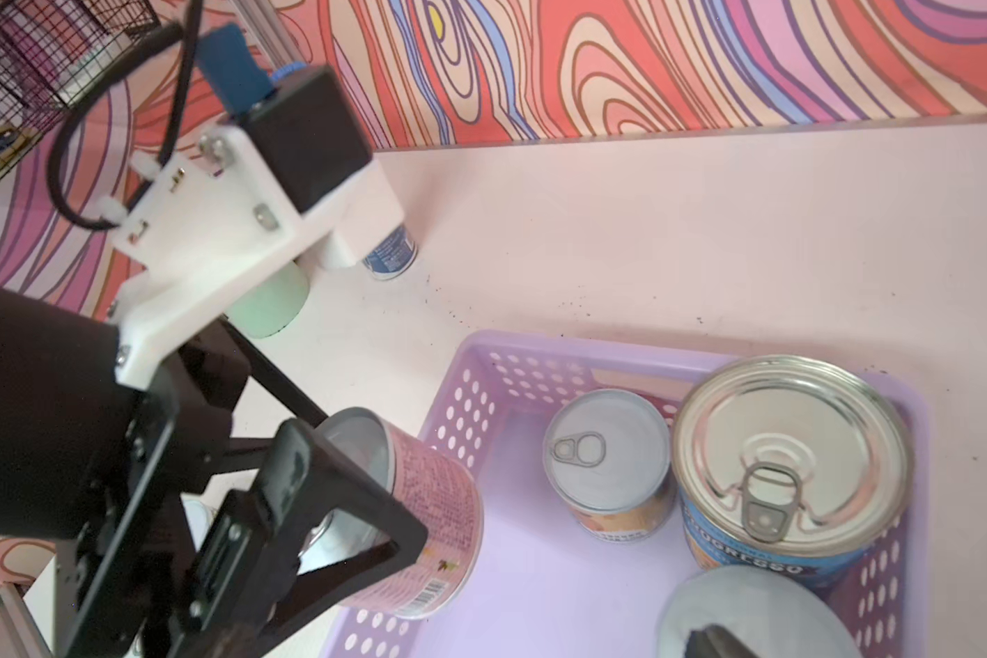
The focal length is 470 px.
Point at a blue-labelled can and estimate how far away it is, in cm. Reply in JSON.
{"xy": [790, 445], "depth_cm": 20.1}
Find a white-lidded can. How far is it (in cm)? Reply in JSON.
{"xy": [605, 442], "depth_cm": 28.8}
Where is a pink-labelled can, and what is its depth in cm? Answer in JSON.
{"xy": [419, 473], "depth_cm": 20.6}
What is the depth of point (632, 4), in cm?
44.7
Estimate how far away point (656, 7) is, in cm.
43.8
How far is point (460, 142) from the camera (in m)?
0.69
